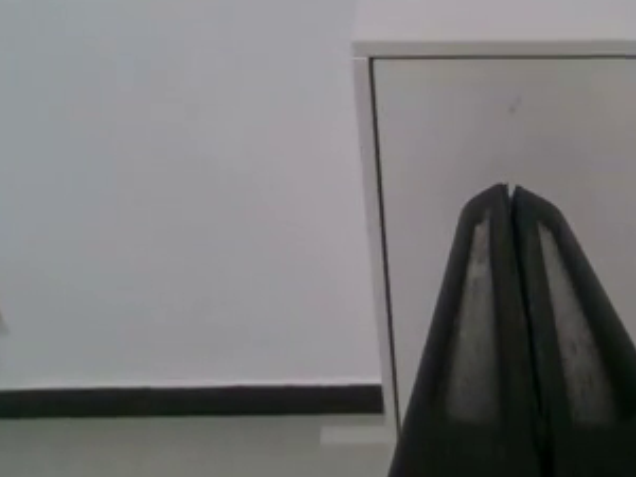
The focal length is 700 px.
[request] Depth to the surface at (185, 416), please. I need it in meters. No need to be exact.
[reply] ~1.21m
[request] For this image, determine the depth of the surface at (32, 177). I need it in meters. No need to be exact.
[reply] ~0.92m
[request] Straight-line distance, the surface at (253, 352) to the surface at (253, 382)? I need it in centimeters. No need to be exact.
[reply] ~7cm
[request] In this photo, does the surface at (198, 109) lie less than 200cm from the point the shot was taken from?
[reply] yes
